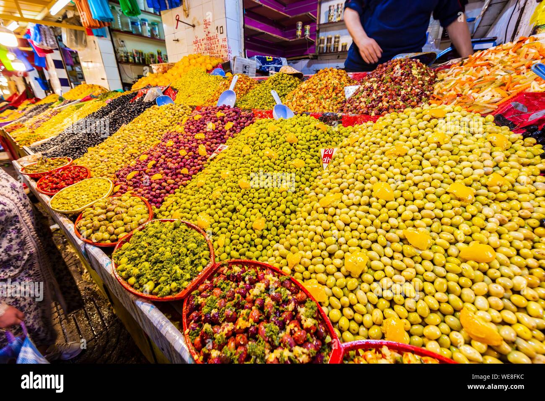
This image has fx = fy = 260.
Question: Depth to the point at (533, 180), please.
Answer: ~47.4 centimetres

Question: I want to know how far the yellow preserved lemon slice at pixel (479, 329) is from the camera.
Answer: ~34.7 centimetres

Question: For this image, determine the depth of the bowl of marinated olive at pixel (388, 353).
Answer: ~35.5 centimetres

Question: More than 100 centimetres between the camera and the point at (334, 297)?
Answer: no

